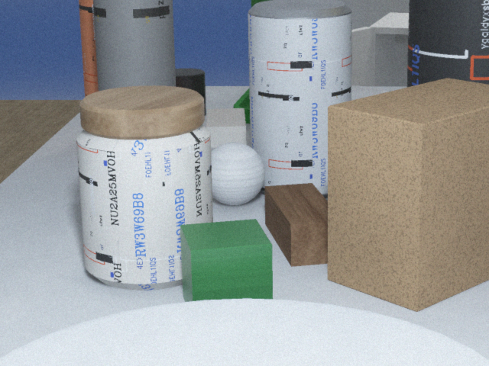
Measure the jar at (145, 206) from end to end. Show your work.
True span ≈ 10.8 cm
Endpoints: (142, 86), (148, 290)
Span in pixels = sqrt((148 - 142)^2 + (290 - 86)^2) = 204 px
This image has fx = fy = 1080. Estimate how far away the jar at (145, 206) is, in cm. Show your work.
Depth = focal length * true span / span in pixels = 1080 * 10.8 / 204 = 57.2 cm
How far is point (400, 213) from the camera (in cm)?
51.2
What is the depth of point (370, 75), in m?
2.02
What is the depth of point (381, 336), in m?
0.45
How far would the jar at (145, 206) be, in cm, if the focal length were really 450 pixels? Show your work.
Depth = focal length * true span / span in pixels = 450 * 10.8 / 204 = 23.8 cm
